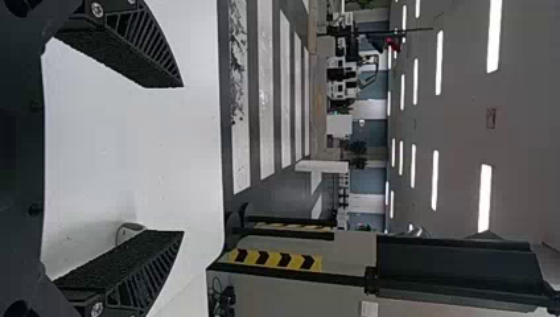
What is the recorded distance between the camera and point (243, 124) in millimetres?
2760

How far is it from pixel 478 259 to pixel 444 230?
14.878 feet

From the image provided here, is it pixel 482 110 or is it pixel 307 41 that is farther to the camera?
pixel 307 41

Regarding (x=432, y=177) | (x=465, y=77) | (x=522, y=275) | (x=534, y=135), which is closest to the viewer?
(x=522, y=275)

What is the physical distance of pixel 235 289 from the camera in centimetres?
240.5

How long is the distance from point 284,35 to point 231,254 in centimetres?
321.0

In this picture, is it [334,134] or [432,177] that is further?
[334,134]

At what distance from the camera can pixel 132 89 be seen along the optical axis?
0.409m

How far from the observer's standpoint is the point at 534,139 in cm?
267.6

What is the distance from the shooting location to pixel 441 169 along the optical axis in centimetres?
559.6

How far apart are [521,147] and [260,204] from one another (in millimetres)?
2768

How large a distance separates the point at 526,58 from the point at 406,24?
7368 mm

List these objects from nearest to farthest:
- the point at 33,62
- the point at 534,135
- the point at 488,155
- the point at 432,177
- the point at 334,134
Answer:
the point at 33,62 < the point at 534,135 < the point at 488,155 < the point at 432,177 < the point at 334,134

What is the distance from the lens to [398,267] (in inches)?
56.86

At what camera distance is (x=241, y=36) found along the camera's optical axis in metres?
2.656

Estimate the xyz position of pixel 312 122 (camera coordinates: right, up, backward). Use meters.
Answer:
(0.656, 0.829, -6.783)

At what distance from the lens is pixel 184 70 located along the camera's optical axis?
529 millimetres

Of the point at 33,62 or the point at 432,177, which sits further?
the point at 432,177

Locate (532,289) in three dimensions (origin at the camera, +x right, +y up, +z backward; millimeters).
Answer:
(1115, -596, -1280)

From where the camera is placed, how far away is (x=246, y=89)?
279.5 cm

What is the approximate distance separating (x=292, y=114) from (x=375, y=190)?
972.1 centimetres

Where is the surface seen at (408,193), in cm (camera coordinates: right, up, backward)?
(376.4, -110.0, -866.9)

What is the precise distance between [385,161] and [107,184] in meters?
13.435
